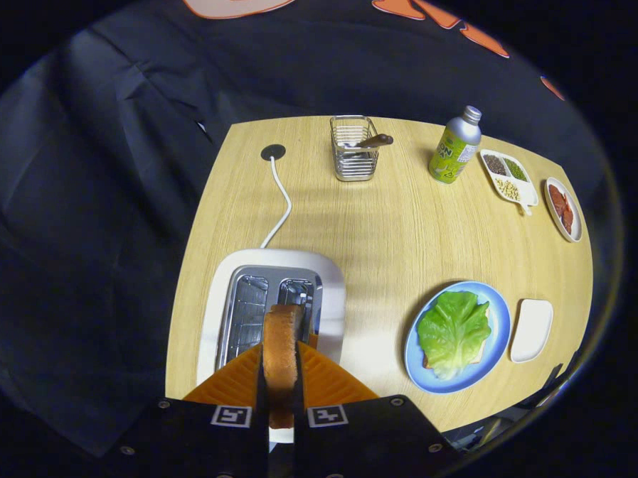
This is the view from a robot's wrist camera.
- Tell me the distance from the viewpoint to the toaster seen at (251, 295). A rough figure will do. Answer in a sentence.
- The toaster seen at (251, 295) has a depth from the camera of 210 mm.
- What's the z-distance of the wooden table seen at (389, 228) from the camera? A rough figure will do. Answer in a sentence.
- The camera is separated from the wooden table seen at (389, 228) by 386 mm.
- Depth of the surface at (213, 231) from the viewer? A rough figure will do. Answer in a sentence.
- From the lens, the surface at (213, 231) is about 408 mm away.
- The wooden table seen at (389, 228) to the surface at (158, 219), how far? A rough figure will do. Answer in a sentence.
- A straight line from the wooden table seen at (389, 228) to the surface at (158, 219) would be 730 mm long.
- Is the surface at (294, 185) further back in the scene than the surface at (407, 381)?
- yes
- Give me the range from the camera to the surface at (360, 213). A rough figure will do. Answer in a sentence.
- The surface at (360, 213) appears at a camera distance of 402 mm.
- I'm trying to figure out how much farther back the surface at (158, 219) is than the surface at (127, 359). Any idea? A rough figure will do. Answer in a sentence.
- The difference in camera distance, the surface at (158, 219) minus the surface at (127, 359), is 260 mm.
